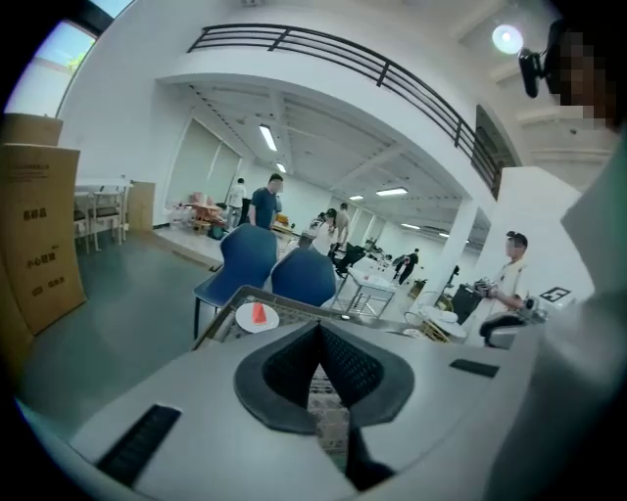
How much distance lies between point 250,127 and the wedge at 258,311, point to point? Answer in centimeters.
425.6cm.
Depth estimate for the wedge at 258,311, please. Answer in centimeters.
46.4cm.
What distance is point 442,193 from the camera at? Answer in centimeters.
246.8cm.
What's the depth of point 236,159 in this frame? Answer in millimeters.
4558mm.
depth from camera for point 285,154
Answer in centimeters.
414.2cm.
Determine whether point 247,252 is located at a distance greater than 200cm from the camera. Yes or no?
No.
